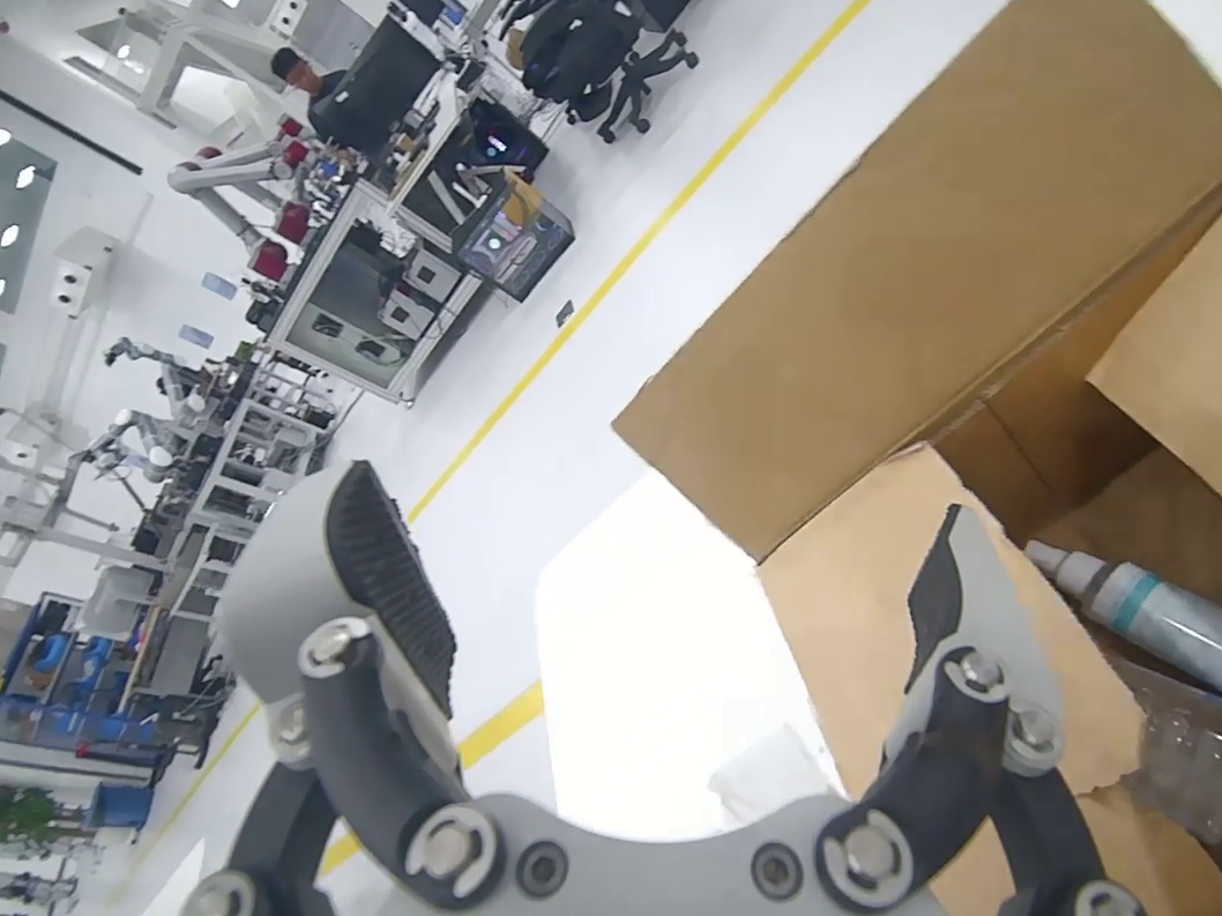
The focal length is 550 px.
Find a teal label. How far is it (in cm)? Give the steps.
Pixel: (1142, 604)
Endpoints: (1114, 630), (1153, 575)
Apparent span = sqrt((1153 - 1114)^2 + (630 - 575)^2) = 67 px
Real span ≈ 3.7 cm
Depth = focal length * real span / apparent span = 550 * 3.7 / 67 = 30.4 cm
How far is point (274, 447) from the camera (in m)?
4.419
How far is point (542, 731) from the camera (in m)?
1.533
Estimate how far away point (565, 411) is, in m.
2.153
